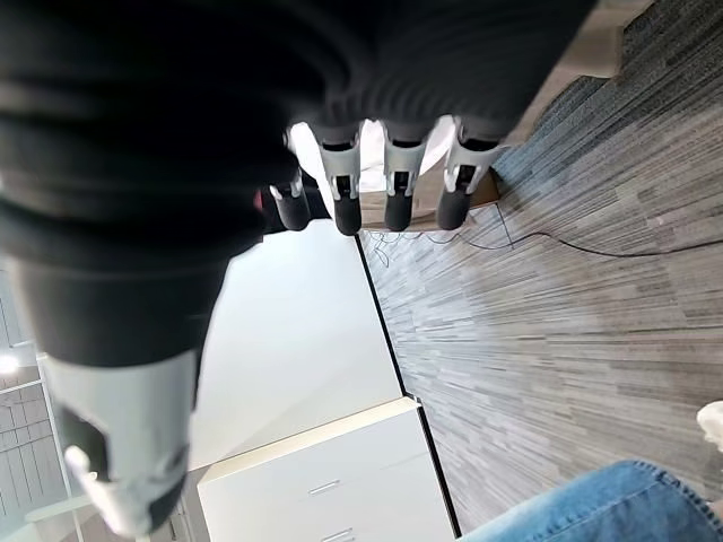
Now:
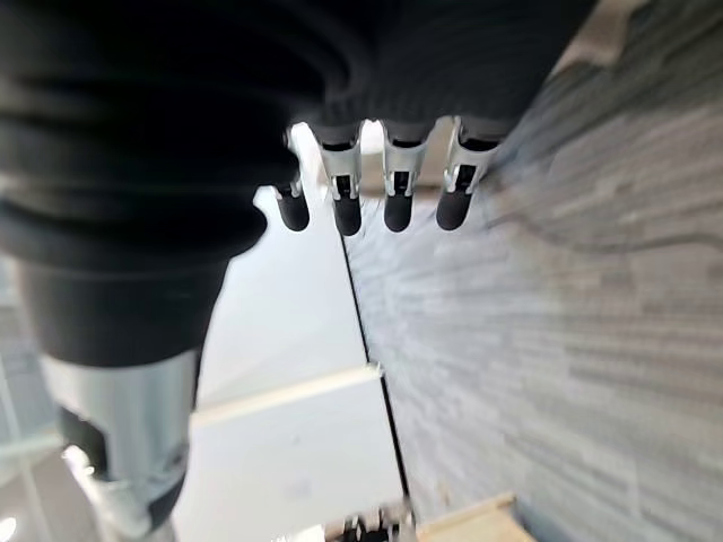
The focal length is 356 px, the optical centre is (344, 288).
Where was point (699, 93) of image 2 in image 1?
[708, 92]
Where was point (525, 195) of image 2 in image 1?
[546, 211]
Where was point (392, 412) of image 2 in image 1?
[434, 447]
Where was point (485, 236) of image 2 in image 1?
[510, 255]
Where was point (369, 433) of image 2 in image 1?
[412, 469]
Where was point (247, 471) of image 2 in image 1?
[289, 515]
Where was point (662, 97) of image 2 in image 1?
[671, 101]
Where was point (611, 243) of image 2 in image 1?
[642, 250]
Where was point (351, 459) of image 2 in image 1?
[395, 498]
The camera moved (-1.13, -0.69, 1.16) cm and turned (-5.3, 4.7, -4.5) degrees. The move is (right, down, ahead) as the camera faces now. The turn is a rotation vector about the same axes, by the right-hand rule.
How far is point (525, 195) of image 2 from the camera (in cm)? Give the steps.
In image 1: (546, 211)
Lens distortion: small
Corrected for the turn = (546, 211) rotated by (5.3, -4.7, 4.5) degrees = (519, 195)
Parallax in x = 519 - 525 = -6 px, too small to triangulate
Depth ≈ 100.0 cm
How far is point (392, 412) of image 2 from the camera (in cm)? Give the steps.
In image 1: (434, 447)
Lens distortion: small
Corrected for the turn = (434, 447) rotated by (5.3, -4.7, 4.5) degrees = (390, 412)
Parallax in x = 390 - 392 = -2 px, too small to triangulate
Depth ≈ 248.2 cm
